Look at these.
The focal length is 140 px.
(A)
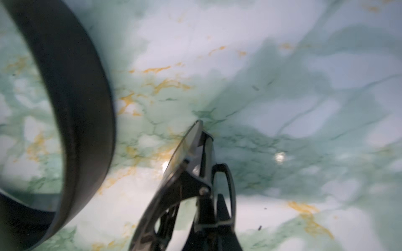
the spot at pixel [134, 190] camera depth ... 11.8 cm
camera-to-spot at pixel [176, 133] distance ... 10.3 cm
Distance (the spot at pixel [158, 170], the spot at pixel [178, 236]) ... 6.1 cm
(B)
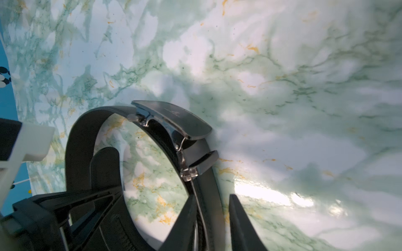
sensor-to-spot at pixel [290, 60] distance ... 10.4 cm
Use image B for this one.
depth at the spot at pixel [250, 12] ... 11.2 cm
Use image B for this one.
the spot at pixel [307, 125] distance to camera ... 10.4 cm
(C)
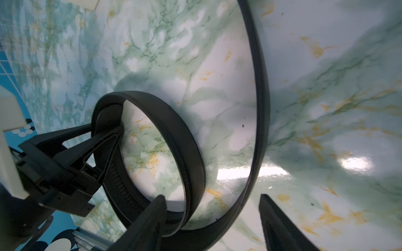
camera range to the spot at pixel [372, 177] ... 9.1 cm
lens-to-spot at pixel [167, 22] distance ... 14.1 cm
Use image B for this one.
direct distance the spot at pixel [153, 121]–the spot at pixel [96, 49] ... 16.5 cm
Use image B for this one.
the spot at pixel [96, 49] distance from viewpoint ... 20.0 cm
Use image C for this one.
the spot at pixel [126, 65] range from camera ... 18.3 cm
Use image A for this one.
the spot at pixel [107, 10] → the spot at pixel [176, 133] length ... 8.6 cm
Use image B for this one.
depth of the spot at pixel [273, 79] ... 11.0 cm
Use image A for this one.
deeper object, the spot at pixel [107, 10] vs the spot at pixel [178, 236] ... the spot at pixel [178, 236]
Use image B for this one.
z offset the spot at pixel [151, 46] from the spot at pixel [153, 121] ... 3.4 cm
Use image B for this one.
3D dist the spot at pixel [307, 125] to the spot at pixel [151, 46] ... 16.8 cm
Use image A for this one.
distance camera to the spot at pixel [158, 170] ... 11.2 cm
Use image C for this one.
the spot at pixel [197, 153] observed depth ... 14.9 cm
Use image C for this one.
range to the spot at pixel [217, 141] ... 14.1 cm
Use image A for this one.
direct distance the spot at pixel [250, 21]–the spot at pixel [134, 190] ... 14.3 cm
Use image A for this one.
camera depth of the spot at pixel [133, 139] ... 10.8 cm
